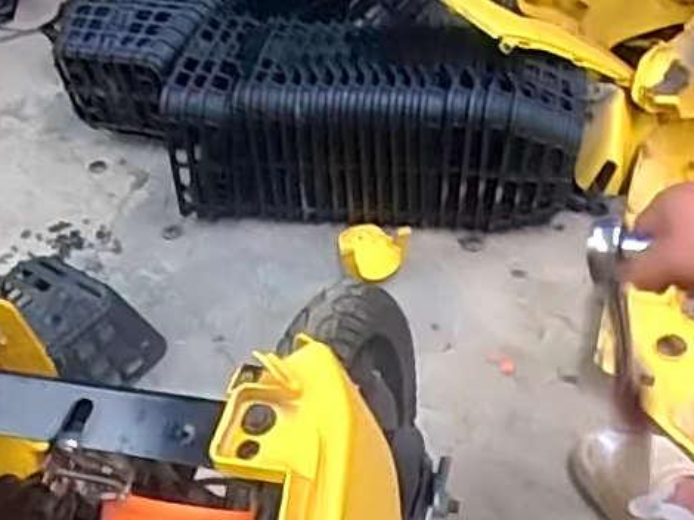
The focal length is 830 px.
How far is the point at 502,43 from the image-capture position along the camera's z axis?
123.4cm

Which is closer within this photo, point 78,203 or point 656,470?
point 656,470

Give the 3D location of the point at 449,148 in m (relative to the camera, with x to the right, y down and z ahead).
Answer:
(0.156, -0.169, 1.246)

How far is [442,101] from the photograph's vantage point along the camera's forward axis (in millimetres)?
1217

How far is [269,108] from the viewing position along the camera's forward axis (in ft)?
4.182

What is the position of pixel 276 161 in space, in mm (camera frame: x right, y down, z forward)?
(-112, -158, 1343)

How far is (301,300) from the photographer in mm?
1315

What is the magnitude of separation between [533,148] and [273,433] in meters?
0.926

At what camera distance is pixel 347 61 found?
1311 mm

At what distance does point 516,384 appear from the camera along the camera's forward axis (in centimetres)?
109.7

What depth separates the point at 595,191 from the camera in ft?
4.375

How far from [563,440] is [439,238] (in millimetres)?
428

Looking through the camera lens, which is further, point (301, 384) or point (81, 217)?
point (81, 217)

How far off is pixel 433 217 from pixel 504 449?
0.440 meters

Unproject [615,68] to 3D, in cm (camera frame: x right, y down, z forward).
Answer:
(46.1, -32.9, 138.7)

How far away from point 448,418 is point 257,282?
1.339 feet

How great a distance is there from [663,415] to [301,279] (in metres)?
0.580

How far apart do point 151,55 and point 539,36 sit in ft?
2.254

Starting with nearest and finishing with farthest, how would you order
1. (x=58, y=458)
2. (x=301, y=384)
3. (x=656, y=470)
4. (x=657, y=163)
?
(x=301, y=384)
(x=58, y=458)
(x=656, y=470)
(x=657, y=163)

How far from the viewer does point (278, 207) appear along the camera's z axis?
1419mm

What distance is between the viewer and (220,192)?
141.4cm

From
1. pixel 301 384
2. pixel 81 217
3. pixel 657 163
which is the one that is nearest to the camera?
pixel 301 384
